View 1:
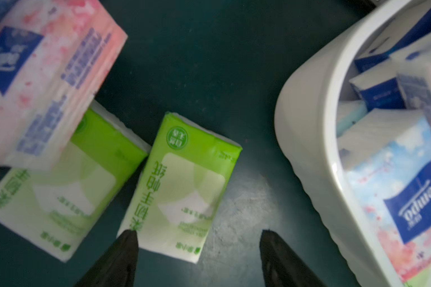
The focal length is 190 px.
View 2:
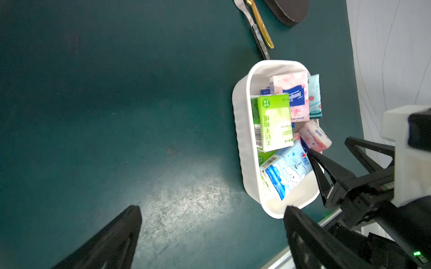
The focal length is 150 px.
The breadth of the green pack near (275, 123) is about 0.051 m.
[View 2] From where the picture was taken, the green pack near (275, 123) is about 0.211 m away.
